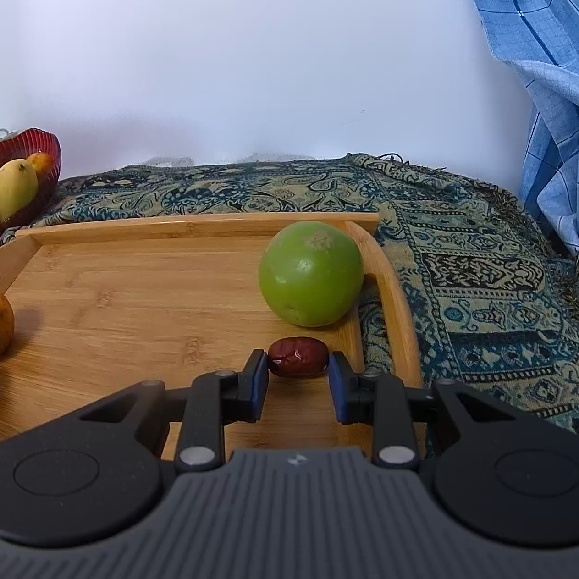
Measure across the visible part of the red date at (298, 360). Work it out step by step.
Real span ≈ 1.9 cm
Edge pixels: (298, 336), (298, 377)
Span in pixels = 377 - 336 = 41 px
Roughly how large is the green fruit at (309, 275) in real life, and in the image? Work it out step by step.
Real span ≈ 5.8 cm
Edge pixels: (297, 326), (323, 222)
Span in pixels = sqrt((323 - 297)^2 + (326 - 222)^2) = 107 px
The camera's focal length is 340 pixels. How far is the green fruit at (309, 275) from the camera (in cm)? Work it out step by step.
Distance = focal length * real span / span in pixels = 340 * 5.8 / 107 = 18.4 cm
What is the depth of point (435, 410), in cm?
8.3
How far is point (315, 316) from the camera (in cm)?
17.8
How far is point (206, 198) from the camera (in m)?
0.365
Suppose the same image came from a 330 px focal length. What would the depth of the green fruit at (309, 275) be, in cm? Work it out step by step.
Distance = focal length * real span / span in pixels = 330 * 5.8 / 107 = 17.9 cm
